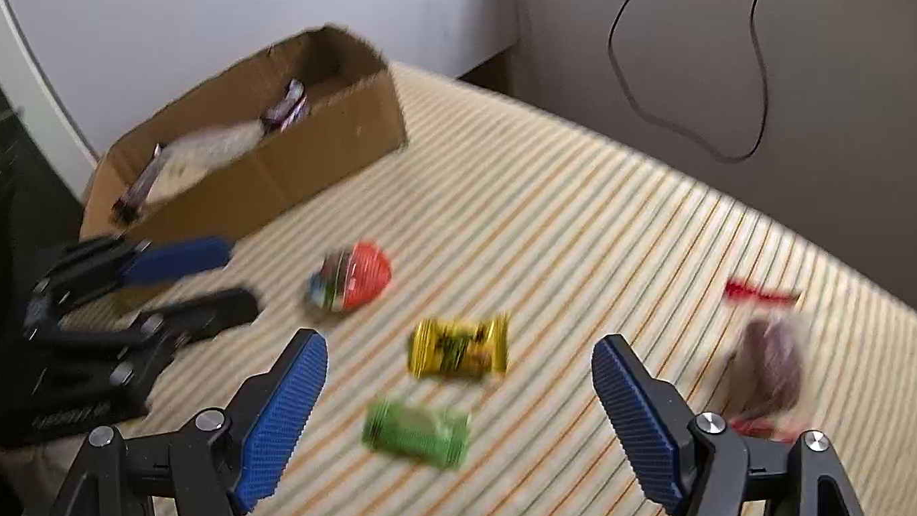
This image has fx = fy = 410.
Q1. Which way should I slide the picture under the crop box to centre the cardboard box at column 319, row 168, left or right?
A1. Right.

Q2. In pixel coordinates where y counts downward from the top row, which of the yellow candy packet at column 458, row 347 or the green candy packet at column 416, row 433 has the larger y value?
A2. The green candy packet.

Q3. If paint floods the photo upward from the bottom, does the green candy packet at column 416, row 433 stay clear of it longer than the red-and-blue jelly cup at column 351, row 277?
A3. No.

